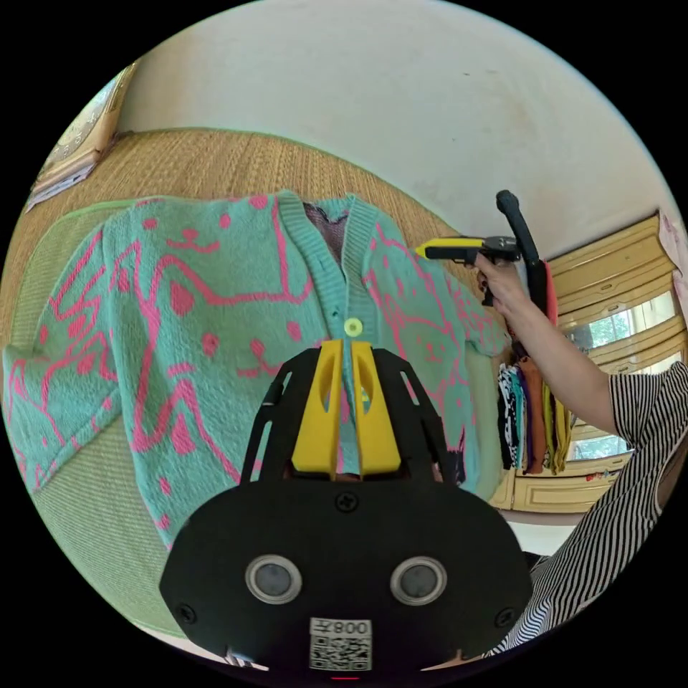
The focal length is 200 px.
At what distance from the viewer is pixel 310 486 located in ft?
0.167

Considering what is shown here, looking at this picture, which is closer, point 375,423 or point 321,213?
point 375,423

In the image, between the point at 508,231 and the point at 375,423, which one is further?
the point at 508,231

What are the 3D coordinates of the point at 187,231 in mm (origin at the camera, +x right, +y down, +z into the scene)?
(-164, -122, 146)

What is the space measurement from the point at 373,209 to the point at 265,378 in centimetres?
28.4

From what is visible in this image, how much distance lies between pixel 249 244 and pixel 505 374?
717 mm

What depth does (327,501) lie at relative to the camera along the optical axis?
0.047 metres

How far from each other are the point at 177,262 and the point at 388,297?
26.0cm

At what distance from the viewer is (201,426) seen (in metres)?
0.127

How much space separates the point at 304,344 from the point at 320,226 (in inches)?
6.87

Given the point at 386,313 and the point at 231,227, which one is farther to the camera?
the point at 386,313

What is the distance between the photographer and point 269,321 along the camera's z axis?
19.3cm

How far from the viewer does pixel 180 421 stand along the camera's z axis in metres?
0.118

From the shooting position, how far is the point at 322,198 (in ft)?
0.925

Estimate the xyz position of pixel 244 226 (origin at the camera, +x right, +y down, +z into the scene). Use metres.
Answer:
(-0.117, -0.143, 0.188)

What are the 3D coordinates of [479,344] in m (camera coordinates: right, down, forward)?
(0.329, -0.017, 0.438)

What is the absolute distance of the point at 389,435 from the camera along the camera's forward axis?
0.071 meters

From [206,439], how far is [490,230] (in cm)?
99.8

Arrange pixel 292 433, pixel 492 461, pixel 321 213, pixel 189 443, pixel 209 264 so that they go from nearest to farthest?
pixel 292 433 → pixel 189 443 → pixel 209 264 → pixel 321 213 → pixel 492 461

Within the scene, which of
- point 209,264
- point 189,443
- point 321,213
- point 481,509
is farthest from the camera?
point 321,213

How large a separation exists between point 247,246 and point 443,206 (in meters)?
0.615

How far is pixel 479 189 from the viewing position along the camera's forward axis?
0.409m

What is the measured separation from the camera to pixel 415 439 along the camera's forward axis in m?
0.069
